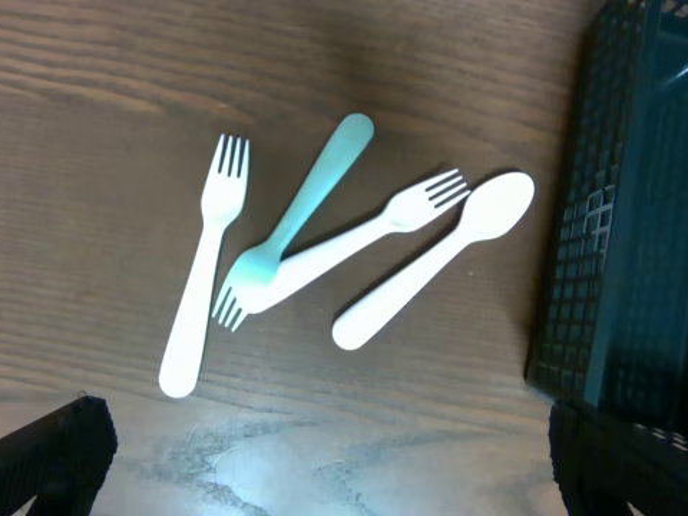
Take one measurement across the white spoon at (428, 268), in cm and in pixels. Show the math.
Real size ≈ 16.3 cm
Edge pixels: (344, 348), (528, 176)
Apparent size = sqrt((528 - 344)^2 + (348 - 176)^2) = 252 px
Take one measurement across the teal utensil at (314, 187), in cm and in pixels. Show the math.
Real size ≈ 16.1 cm
Edge pixels: (218, 319), (366, 117)
Apparent size = sqrt((366 - 218)^2 + (319 - 117)^2) = 250 px
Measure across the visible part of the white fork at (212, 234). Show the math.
Real size ≈ 16.7 cm
Edge pixels: (170, 396), (239, 137)
Apparent size = sqrt((239 - 170)^2 + (396 - 137)^2) = 268 px
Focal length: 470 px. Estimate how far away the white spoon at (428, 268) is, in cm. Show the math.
Depth = focal length * real size / apparent size = 470 * 16.3 / 252 = 30.4 cm
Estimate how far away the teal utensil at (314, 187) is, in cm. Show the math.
Depth = focal length * real size / apparent size = 470 * 16.1 / 250 = 30.3 cm
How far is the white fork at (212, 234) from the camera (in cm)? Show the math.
Depth = focal length * real size / apparent size = 470 * 16.7 / 268 = 29.3 cm
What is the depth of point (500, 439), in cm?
29.2
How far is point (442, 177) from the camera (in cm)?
30.4
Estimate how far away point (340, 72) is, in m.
0.309
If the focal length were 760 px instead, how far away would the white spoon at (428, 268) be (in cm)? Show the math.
Depth = focal length * real size / apparent size = 760 * 16.3 / 252 = 49.2 cm
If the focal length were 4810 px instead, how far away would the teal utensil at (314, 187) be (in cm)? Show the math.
Depth = focal length * real size / apparent size = 4810 * 16.1 / 250 = 309.8 cm
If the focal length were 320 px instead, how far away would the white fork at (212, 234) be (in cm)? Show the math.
Depth = focal length * real size / apparent size = 320 * 16.7 / 268 = 19.9 cm
